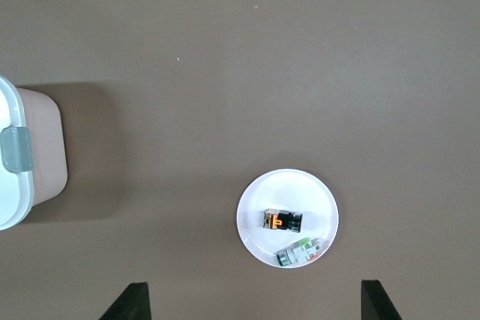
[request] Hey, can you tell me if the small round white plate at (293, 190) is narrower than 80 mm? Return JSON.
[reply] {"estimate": false}
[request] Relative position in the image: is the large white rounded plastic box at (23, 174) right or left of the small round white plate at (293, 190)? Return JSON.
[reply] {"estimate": "left"}
